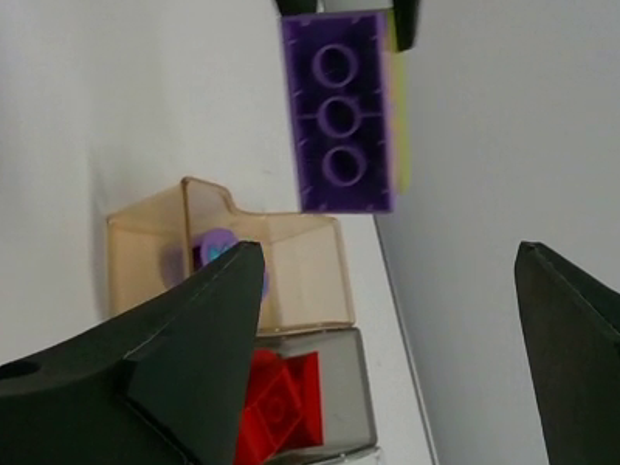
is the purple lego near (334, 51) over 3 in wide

no

